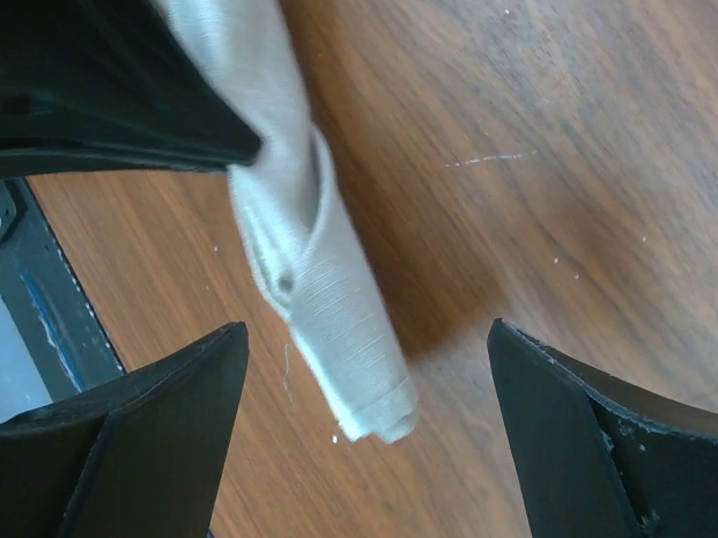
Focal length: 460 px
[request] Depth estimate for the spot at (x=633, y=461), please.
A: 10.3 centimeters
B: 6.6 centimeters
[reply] B
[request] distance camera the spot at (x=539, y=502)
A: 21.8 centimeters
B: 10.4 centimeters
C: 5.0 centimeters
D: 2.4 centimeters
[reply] B
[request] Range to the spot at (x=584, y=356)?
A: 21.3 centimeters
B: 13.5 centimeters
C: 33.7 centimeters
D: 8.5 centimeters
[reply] A
